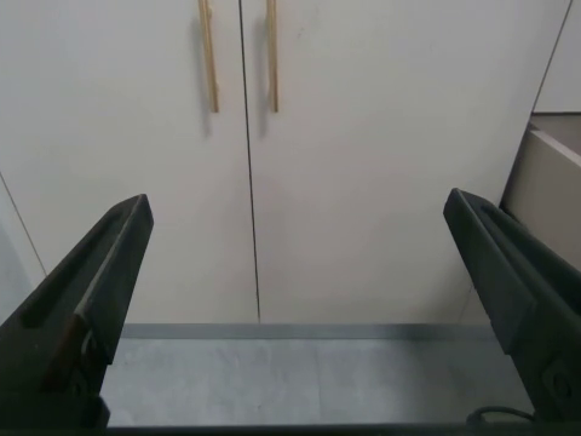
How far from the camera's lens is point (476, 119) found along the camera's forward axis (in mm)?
566

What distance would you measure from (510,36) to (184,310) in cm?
68.4

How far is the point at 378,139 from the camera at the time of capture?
57.9 centimetres

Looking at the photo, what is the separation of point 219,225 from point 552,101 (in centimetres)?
51.6

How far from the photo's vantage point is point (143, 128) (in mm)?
558

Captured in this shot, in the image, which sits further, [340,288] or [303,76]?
[340,288]

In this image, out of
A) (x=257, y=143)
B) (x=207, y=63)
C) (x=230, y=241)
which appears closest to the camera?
(x=207, y=63)

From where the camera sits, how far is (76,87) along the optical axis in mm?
523

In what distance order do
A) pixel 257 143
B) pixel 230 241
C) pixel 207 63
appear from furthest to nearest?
pixel 230 241, pixel 257 143, pixel 207 63

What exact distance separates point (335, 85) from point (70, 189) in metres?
0.44

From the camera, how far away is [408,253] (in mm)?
700

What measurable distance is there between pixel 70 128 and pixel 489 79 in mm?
584

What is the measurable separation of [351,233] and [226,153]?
0.25m

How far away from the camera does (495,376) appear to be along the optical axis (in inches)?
32.28

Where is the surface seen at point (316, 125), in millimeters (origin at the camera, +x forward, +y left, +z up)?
(564, -36, 131)

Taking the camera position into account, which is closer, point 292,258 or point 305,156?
point 305,156

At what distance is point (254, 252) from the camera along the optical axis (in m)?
0.69

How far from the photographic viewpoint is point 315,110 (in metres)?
0.55

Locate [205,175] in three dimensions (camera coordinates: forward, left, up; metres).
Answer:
(0.601, 0.131, 0.066)

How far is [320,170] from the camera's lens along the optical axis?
603mm

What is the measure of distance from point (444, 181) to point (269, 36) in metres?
0.34

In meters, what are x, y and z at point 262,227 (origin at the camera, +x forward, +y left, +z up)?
(0.660, 0.049, -0.015)
